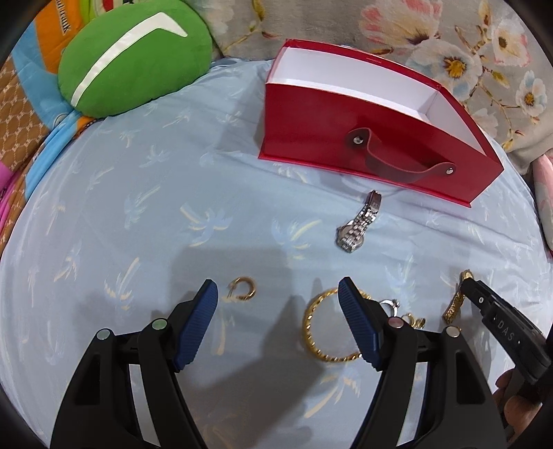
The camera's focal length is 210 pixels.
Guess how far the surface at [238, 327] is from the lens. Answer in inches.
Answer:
5.3 inches
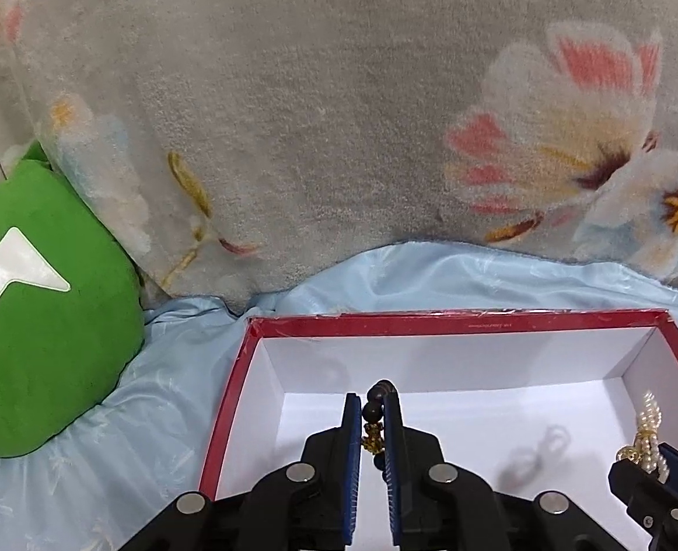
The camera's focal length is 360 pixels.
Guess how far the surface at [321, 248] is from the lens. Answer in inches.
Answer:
13.4 inches
